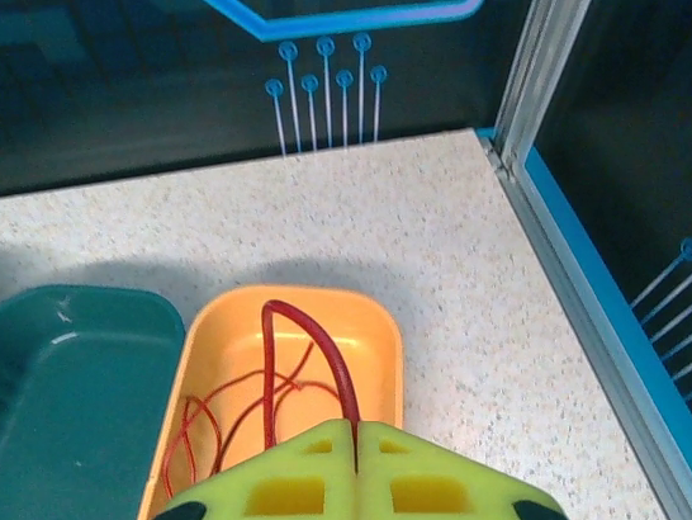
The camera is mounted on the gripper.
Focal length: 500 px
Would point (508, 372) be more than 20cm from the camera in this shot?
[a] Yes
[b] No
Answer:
a
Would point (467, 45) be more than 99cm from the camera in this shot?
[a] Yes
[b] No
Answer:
b
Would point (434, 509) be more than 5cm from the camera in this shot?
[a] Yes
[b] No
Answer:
a
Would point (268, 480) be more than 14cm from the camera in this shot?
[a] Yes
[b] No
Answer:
b
